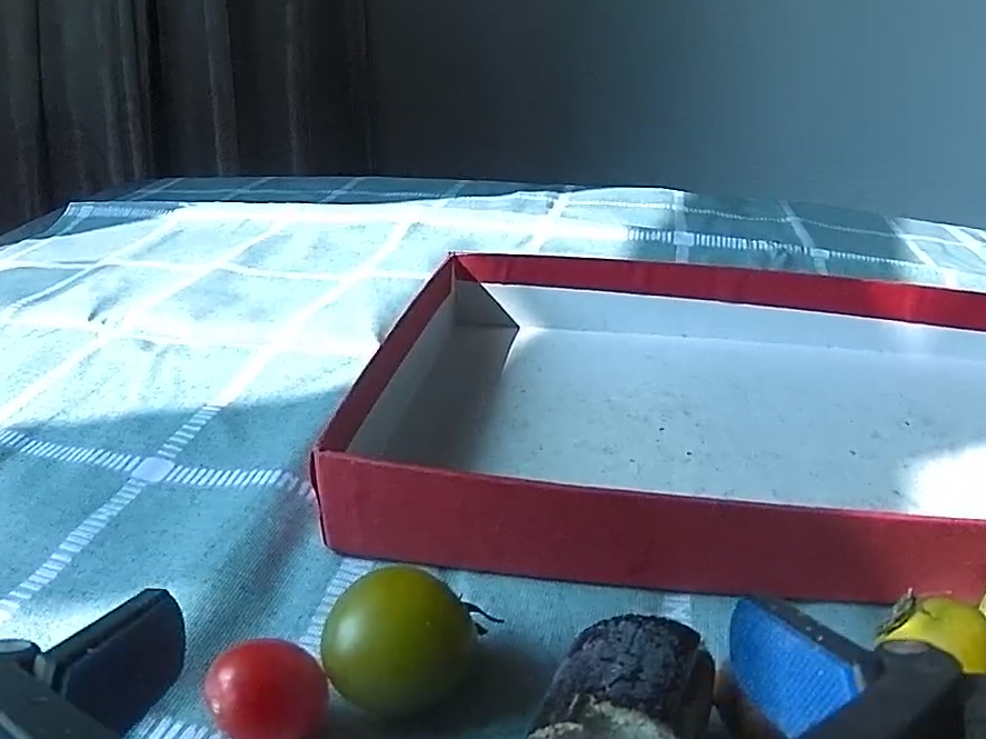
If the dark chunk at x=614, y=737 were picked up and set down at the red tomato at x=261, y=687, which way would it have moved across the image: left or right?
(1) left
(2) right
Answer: 1
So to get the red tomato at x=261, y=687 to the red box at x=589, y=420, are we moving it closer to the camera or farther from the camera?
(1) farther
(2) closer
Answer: 1
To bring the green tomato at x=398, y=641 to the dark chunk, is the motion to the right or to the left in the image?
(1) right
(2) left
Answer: 1
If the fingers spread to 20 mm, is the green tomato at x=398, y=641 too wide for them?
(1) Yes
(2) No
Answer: 1
